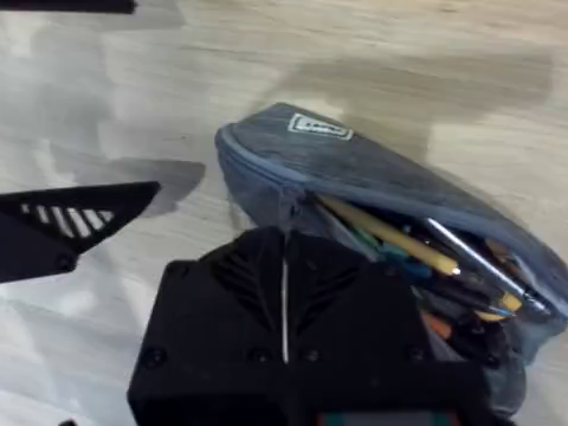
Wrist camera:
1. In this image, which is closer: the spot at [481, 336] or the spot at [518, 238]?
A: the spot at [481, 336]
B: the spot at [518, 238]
B
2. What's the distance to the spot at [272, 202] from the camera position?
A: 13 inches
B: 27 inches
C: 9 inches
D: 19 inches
C
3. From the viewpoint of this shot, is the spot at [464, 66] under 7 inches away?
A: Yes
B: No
B
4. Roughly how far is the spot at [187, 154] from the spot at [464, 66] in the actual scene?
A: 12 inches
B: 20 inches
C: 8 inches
C
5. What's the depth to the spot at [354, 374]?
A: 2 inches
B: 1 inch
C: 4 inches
C
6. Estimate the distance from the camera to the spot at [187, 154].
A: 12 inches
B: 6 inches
A
